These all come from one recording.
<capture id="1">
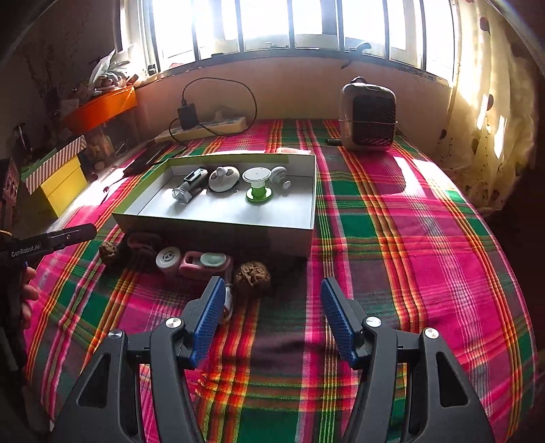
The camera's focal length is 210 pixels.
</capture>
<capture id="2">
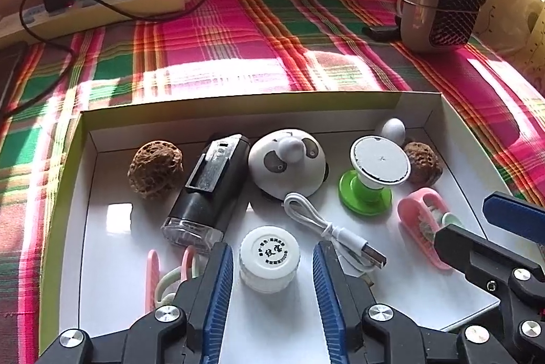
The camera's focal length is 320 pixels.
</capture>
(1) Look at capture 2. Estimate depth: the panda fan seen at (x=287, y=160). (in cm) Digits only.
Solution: 17.3
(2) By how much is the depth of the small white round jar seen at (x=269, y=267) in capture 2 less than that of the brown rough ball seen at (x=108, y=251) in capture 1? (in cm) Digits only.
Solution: 4.9
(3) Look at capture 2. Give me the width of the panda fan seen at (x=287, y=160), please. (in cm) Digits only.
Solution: 4.4
